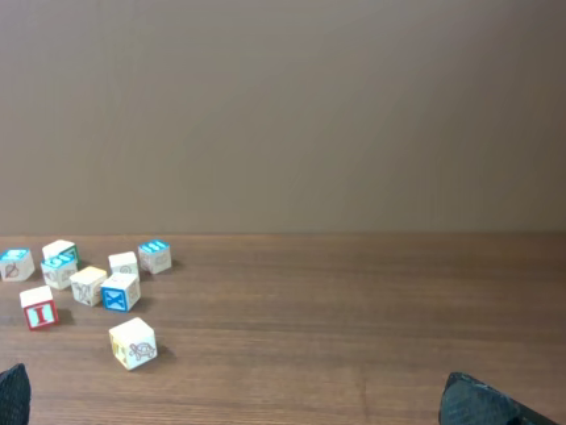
### How much reach is still needed along the approach axis to get level with the cream cube at (88,278)?
The cream cube at (88,278): 33.7 centimeters.

### Find the left/right offset of the cream cube at (88,278) relative to the tips of the gripper.
Approximately 16.5 centimeters to the left.

